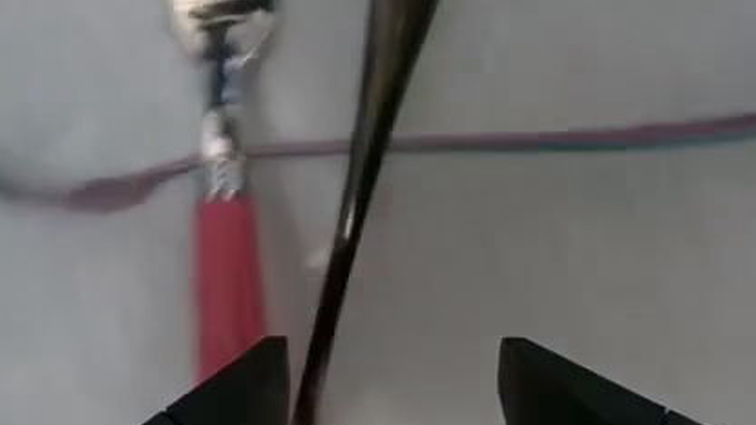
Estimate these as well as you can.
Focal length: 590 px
Do you know how far the fingertips are from the red-handled silver fork near (221,183)? [inches] Reply in plain English.
Around 2.7 inches, I'd say.
Are the gripper and the thin dark utensil near (362,165) aligned to within 0.53 inches?
no
Robot, how far forward along the gripper's axis is the thin dark utensil near (362,165) from your fingertips? [inches] Reply in plain English.
Around 1.8 inches forward.
